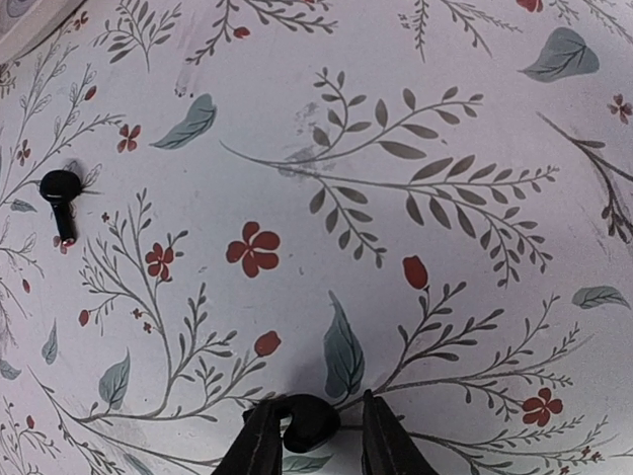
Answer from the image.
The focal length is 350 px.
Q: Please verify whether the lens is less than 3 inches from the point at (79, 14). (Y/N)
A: N
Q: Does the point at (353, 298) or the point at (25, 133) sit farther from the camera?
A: The point at (25, 133) is deeper.
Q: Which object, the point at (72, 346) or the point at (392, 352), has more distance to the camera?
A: I'd go with the point at (72, 346).
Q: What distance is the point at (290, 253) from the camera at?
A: About 4.0 inches from the camera.
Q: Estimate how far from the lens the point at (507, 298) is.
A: Roughly 3.4 inches.
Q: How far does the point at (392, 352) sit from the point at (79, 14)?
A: Around 8.5 inches, point to point.
